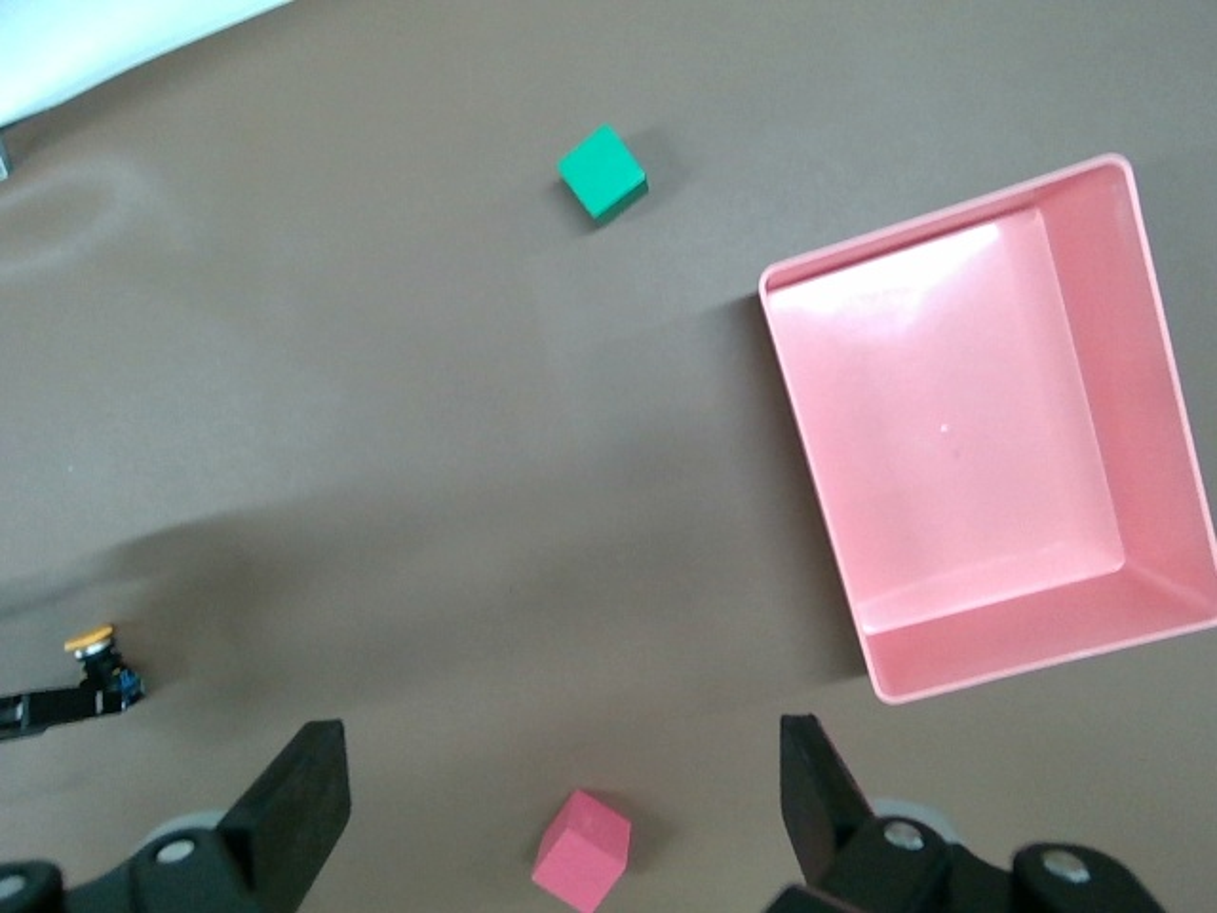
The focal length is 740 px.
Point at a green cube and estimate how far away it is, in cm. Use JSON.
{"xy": [598, 170], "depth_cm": 54.2}
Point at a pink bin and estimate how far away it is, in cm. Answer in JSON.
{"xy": [978, 362], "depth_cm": 57.9}
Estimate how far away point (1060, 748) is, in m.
0.619
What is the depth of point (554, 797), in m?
0.678
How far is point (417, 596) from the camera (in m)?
0.663
